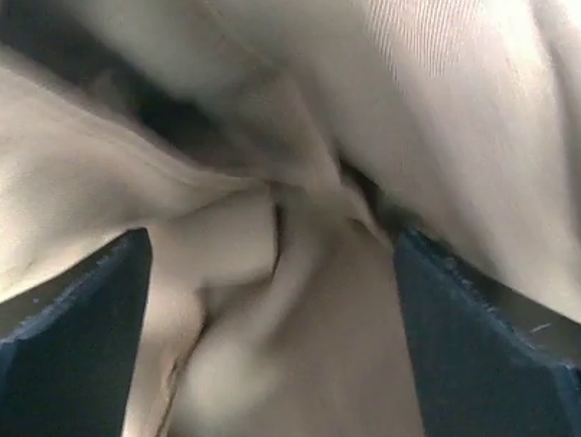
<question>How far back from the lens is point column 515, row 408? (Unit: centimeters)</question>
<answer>7.9 cm</answer>
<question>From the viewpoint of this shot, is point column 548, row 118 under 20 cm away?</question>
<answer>Yes</answer>
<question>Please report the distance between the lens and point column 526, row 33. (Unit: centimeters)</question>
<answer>11.4 cm</answer>
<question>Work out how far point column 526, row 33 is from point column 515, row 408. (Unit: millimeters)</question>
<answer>76 mm</answer>
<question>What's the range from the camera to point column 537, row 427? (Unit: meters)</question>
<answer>0.073 m</answer>
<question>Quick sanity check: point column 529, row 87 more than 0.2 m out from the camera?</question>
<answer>No</answer>
